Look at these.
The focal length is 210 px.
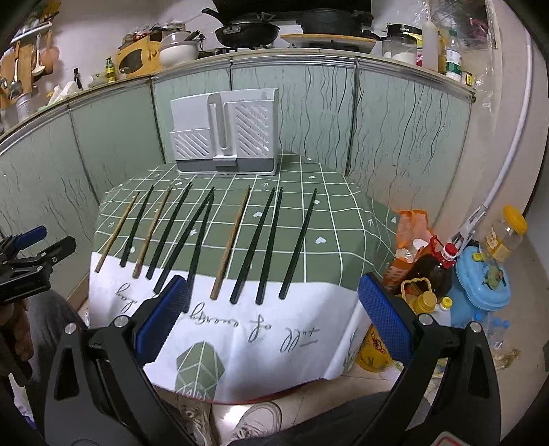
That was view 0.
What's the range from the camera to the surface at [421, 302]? Roughly 0.330 m from the viewpoint.
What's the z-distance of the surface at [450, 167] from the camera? I'd say 0.553 m.
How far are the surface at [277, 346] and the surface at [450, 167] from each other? About 0.814 m apart.
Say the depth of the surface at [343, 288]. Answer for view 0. 0.254 m from the camera.
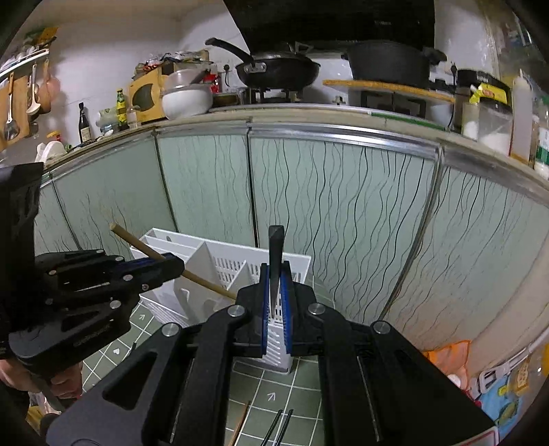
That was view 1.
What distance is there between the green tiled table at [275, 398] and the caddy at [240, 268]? My estimate is 0.208 m.
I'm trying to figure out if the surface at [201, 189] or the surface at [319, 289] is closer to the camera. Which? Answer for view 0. The surface at [319, 289], by the look of it.
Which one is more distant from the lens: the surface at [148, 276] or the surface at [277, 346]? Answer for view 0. The surface at [148, 276] is further away.
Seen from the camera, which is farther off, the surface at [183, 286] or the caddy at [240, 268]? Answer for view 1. the caddy at [240, 268]
